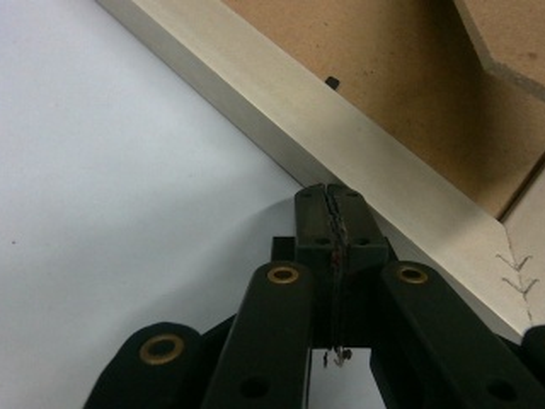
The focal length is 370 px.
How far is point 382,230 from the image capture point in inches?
4.07

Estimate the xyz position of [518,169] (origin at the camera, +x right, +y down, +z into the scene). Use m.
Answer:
(0.103, -0.015, 0.149)

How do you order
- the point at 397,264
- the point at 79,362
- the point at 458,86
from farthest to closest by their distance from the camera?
the point at 458,86
the point at 79,362
the point at 397,264

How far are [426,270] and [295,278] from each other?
0.03 meters

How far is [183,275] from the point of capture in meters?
0.11

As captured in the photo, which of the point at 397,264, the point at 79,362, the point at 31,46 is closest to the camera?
the point at 397,264

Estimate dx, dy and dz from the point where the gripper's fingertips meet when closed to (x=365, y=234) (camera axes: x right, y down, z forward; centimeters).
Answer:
(0.5, -0.1, -3.4)

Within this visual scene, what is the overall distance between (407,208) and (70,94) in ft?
0.39

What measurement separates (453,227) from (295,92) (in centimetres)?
6.6

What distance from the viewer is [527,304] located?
97mm

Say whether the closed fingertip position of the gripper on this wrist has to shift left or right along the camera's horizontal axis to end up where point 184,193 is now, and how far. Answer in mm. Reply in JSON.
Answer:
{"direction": "left", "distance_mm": 43}

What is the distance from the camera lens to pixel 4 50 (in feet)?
0.45

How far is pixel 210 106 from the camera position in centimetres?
12.8

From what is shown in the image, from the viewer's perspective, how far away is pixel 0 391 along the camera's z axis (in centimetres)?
9.3

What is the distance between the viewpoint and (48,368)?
96mm

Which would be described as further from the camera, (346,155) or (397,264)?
(346,155)

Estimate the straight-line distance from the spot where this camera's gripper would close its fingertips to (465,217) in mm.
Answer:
46

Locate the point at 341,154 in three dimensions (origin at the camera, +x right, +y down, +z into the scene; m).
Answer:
(0.021, -0.015, 0.110)

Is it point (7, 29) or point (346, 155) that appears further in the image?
point (7, 29)

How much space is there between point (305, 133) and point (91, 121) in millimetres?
73

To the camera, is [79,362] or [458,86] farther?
[458,86]

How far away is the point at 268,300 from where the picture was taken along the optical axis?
0.215 feet

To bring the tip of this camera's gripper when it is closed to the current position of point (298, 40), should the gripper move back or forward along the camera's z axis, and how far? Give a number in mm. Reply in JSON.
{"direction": "forward", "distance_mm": 40}

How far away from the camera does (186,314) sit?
10.3 cm

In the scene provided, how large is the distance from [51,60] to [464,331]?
154 mm

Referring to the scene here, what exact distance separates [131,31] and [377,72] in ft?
0.33

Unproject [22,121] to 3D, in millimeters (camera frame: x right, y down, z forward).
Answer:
(-82, -27, 126)
